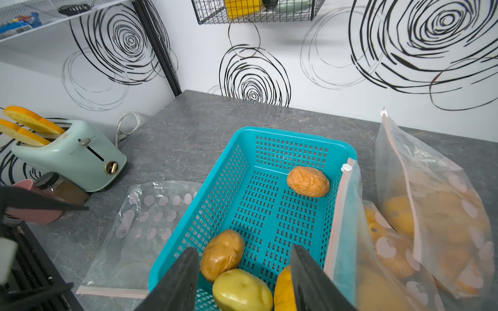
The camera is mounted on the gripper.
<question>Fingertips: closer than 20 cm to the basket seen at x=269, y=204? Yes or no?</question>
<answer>no</answer>
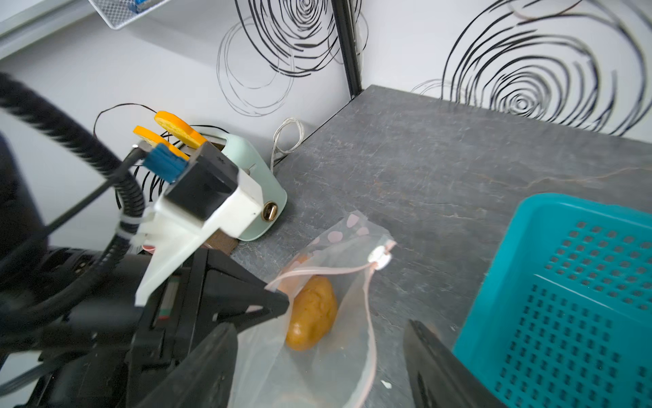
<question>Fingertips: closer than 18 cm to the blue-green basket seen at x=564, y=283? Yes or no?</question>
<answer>no</answer>
